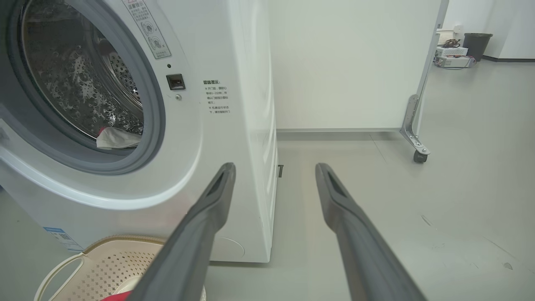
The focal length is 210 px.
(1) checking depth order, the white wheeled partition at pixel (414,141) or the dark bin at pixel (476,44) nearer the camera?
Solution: I'd say the white wheeled partition.
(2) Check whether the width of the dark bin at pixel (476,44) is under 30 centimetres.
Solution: yes
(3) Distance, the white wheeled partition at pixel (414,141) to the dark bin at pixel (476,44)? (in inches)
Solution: It comes to 87.7 inches.
